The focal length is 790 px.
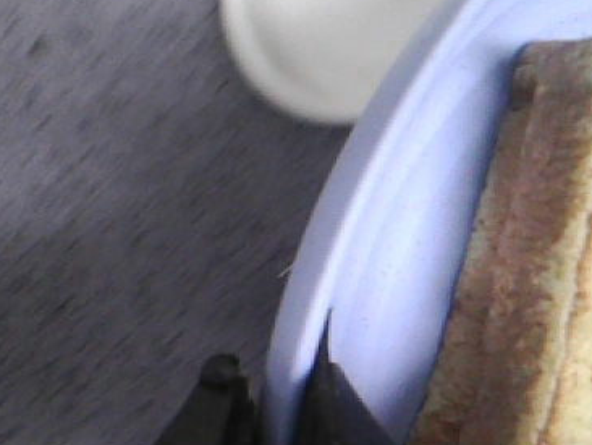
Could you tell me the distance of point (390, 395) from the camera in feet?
0.513

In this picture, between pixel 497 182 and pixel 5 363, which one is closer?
pixel 497 182

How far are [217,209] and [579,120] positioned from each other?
11.4 centimetres

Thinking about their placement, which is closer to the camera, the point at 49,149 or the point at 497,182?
the point at 497,182

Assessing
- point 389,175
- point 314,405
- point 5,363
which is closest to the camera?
point 314,405

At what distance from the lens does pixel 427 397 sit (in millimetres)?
161

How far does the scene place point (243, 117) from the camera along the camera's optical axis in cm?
24.0

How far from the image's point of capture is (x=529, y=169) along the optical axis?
158mm

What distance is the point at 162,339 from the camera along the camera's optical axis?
0.223 meters

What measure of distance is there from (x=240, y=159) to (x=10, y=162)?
65mm

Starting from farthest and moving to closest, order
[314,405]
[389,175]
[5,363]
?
[5,363]
[389,175]
[314,405]

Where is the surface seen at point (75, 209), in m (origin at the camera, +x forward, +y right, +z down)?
(0.219, -0.061, -0.004)

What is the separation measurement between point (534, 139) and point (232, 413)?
0.088 meters

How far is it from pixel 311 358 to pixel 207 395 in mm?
15

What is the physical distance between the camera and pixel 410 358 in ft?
0.522

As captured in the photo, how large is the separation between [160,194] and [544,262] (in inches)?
4.64

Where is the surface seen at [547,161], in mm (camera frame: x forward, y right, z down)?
(155, 49, -12)

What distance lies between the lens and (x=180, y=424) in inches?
3.92

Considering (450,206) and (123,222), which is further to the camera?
(123,222)

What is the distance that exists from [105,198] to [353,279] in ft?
0.327

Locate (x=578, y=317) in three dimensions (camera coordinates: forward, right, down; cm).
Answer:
(14.6, 5.1, 1.7)

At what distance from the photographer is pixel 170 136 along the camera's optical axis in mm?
231

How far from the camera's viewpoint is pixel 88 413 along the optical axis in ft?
0.699
